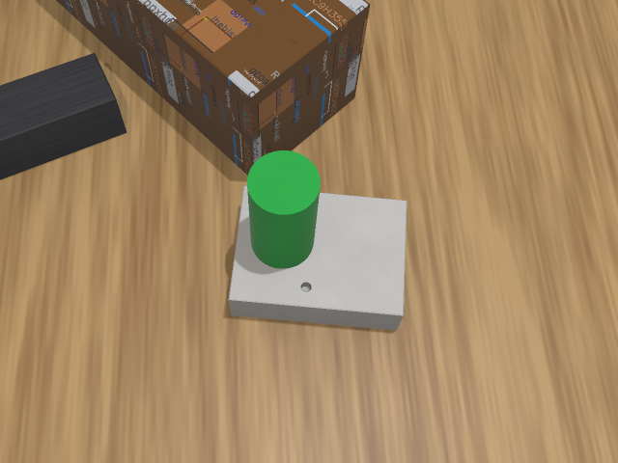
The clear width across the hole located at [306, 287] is 0.005 metres.
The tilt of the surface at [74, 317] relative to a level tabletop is 0°.
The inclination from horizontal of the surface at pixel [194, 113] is 90°.
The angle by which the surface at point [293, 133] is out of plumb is 0°.
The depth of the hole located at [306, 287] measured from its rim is 0.006 metres.
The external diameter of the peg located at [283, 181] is 0.031 metres.
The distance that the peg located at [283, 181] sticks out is 0.059 metres.
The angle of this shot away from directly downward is 25°.
